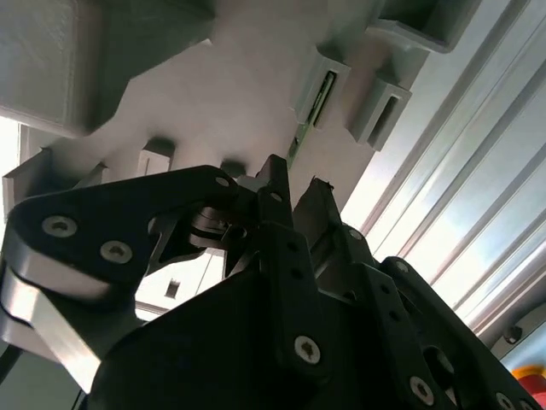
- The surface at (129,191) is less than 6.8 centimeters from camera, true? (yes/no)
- No
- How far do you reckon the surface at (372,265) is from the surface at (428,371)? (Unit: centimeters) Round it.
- Approx. 4 centimeters
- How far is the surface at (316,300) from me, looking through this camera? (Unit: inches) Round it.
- Approx. 3 inches
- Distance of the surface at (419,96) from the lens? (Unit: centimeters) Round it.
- Approx. 20 centimeters
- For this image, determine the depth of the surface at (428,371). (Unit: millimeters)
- Approx. 73 millimeters
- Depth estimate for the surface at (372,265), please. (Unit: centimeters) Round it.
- Approx. 11 centimeters
